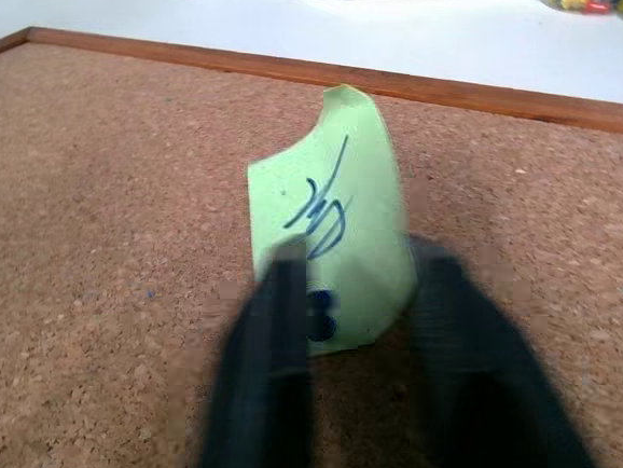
What's the depth of the spot at (x=424, y=145) in this frame? Round it. Reply in plain English. Answer: The spot at (x=424, y=145) sits about 6 inches away.
Is the spot at (x=71, y=42) further away from the camera than the spot at (x=540, y=211)? Answer: yes
does the spot at (x=41, y=264) sit closer to the lens than the spot at (x=107, y=385) does Answer: no
Does the spot at (x=109, y=219) lie beyond 3.7 inches of the camera? Answer: yes
